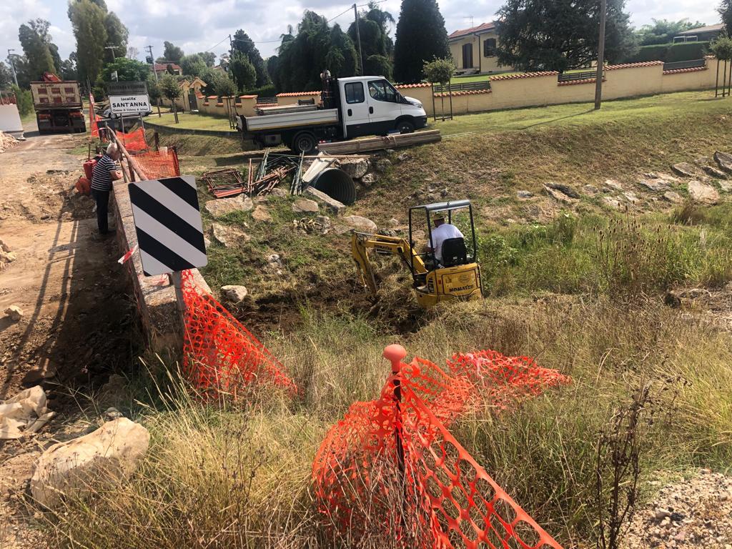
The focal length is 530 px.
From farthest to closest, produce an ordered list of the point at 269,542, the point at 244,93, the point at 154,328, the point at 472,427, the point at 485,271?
1. the point at 244,93
2. the point at 485,271
3. the point at 154,328
4. the point at 472,427
5. the point at 269,542

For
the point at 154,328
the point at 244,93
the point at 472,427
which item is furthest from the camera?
the point at 244,93

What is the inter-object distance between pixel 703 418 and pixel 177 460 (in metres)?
3.21

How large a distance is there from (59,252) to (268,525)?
26.3ft

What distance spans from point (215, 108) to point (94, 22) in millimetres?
48848

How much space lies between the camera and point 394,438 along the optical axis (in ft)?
8.36

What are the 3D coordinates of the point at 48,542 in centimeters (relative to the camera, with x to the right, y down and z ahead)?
(-144, 122, 240)

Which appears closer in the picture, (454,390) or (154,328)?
(454,390)

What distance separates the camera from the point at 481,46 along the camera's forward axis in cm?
5222

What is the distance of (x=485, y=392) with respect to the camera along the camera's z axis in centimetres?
343

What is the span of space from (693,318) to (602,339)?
1.38 metres

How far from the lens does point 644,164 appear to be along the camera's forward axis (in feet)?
51.6

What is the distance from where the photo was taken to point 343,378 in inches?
160

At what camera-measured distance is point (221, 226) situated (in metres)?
10.5

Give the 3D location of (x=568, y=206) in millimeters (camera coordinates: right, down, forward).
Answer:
(5207, -1754, 13578)

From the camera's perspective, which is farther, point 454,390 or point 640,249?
point 640,249

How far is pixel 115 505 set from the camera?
7.89 ft

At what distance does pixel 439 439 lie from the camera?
3029 mm

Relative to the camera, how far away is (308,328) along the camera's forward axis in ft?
22.7

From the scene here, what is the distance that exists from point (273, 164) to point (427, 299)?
7250 millimetres

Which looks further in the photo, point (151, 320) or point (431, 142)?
point (431, 142)

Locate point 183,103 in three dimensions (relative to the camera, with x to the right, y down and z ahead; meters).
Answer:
(-15.05, -14.10, 43.53)

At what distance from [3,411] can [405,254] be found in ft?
19.8
